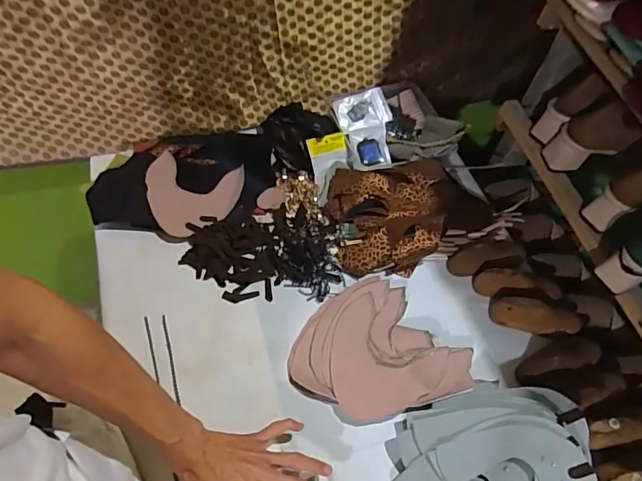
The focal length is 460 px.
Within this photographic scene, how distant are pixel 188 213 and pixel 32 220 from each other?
53.7cm

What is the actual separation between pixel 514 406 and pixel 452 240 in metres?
0.275

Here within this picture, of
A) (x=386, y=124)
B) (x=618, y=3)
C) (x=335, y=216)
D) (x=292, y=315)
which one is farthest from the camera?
(x=386, y=124)

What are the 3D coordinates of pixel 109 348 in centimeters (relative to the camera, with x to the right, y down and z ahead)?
(-18.7, 9.6, 40.1)

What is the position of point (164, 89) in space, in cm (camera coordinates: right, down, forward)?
(-30.7, -29.7, 89.1)

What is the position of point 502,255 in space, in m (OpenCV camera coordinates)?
(0.299, 0.025, 0.762)

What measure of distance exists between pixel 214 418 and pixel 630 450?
0.570 meters

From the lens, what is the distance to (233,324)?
68.8 centimetres

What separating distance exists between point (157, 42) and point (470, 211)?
62.9 cm

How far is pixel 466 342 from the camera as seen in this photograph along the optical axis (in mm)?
714

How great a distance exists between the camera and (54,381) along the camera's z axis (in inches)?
14.91

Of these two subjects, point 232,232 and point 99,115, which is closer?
point 232,232

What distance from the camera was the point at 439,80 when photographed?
1.042 meters

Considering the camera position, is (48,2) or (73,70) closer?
(48,2)

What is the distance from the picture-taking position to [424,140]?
2.869 ft

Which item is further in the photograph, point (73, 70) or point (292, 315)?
point (73, 70)

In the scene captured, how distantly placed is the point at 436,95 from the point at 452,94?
37 mm

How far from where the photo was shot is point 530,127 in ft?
2.646

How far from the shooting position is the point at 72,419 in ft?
1.572

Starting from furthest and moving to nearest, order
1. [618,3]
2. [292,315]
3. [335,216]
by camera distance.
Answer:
[335,216]
[292,315]
[618,3]

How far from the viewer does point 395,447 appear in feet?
2.011

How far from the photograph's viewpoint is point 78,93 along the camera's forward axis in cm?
86.2

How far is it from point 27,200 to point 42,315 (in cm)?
82.2
